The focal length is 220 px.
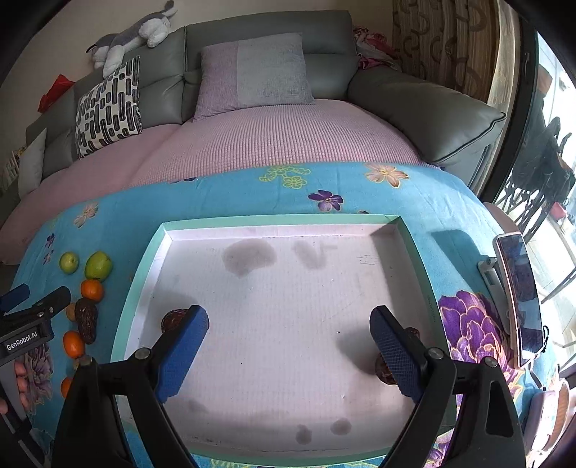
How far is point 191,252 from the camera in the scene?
0.246 meters

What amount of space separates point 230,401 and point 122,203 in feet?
1.264

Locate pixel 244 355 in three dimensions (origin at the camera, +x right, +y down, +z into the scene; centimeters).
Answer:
(-3.6, 9.2, 17.1)

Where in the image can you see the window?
(539,144)

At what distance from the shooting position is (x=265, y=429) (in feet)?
0.426

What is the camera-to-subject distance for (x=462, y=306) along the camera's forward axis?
0.175m

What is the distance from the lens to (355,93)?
0.662m

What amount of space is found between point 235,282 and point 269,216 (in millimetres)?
80

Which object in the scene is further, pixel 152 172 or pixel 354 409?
pixel 152 172

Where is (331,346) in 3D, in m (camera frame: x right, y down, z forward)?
(0.038, 0.085, 0.173)

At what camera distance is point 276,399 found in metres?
0.146

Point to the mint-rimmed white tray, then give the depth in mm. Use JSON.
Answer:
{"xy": [143, 273], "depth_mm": 204}

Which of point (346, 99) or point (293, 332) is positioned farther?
point (346, 99)

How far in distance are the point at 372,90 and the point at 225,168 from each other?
593 millimetres

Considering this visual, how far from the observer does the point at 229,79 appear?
1.793ft

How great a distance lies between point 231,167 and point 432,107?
505mm

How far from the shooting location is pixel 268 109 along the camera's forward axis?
570mm

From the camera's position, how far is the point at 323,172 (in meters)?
0.339

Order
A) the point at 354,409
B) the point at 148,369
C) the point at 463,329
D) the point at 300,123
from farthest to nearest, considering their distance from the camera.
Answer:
the point at 300,123, the point at 463,329, the point at 354,409, the point at 148,369
